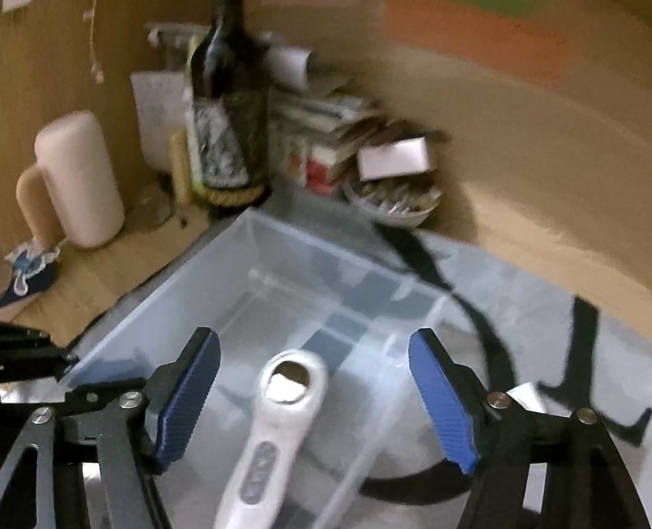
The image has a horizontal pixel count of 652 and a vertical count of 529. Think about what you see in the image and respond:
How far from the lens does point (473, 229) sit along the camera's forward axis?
1.290 ft

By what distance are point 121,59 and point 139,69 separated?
31 mm

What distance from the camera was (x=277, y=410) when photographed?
0.183m

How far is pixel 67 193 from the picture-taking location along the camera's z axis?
264mm

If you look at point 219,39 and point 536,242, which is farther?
point 536,242

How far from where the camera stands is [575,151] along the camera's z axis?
0.876 feet

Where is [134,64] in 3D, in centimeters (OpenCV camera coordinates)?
(-23.8, -25.0, 30.4)

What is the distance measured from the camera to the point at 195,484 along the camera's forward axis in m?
0.167

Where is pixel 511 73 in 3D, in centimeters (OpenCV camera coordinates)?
(19.7, -19.8, 26.2)

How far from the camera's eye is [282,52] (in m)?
0.259

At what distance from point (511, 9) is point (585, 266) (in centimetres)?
31.5

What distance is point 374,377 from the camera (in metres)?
0.239

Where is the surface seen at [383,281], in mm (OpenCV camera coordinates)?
(39, 12, 218)

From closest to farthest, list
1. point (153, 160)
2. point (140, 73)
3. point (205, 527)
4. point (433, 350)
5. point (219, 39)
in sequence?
point (433, 350), point (205, 527), point (219, 39), point (140, 73), point (153, 160)

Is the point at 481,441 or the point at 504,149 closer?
the point at 481,441

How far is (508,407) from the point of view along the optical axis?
7.1 cm

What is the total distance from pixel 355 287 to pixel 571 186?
284mm

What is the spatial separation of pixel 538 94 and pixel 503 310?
0.751ft

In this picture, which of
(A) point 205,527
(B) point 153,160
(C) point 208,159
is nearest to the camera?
(A) point 205,527

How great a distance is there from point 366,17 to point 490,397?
0.395 m

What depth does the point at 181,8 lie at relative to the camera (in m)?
0.310

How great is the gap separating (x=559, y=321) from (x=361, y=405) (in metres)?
0.232
